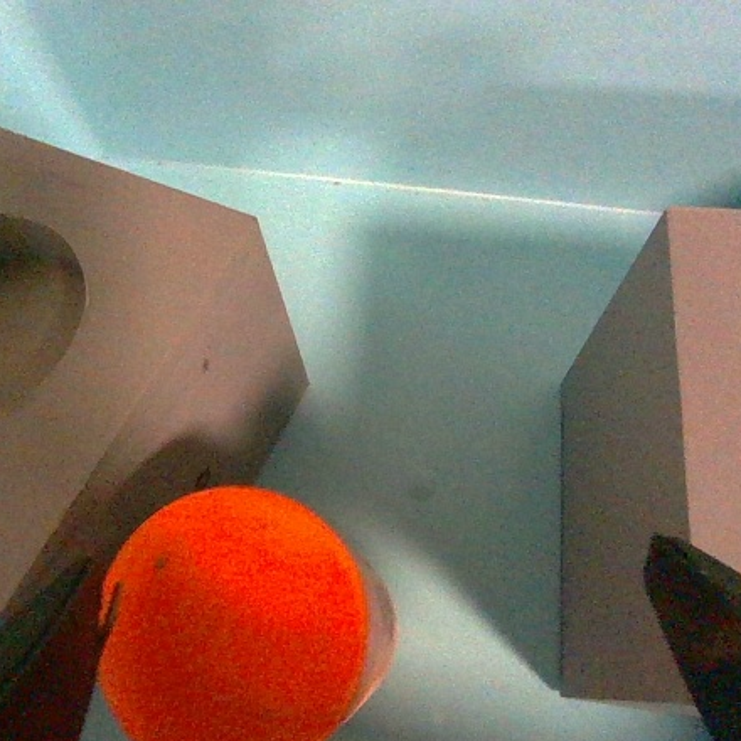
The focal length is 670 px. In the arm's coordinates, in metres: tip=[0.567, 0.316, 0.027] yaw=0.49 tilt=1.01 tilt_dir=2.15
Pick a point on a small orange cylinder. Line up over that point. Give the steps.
Small orange cylinder: at (239, 627)
Spot straight below the gripper: (350, 582)
Error right in the picture ≈ -0.019 m
Error up in the picture ≈ -0.007 m
Picture right, in the arm's axes = (cos(yaw), sin(yaw)) = (cos(0.49), sin(0.49)) = (0.882, 0.471)
Picture up, in the arm's axes = (-sin(yaw), cos(yaw)) = (-0.471, 0.882)
Move = error right × picture right + error up × picture up = -0.019 × (0.882, 0.471) + (-0.007) × (-0.471, 0.882) = (-0.013, -0.015) m
Goal = tip + move = (0.567, 0.316) + (-0.013, -0.015) = (0.554, 0.301) m
Length of the move = √((-0.013)² + (-0.015)²) = 0.01985 m
Lined up already (within 0.02 m)? 0.01985 < 0.02, so yes
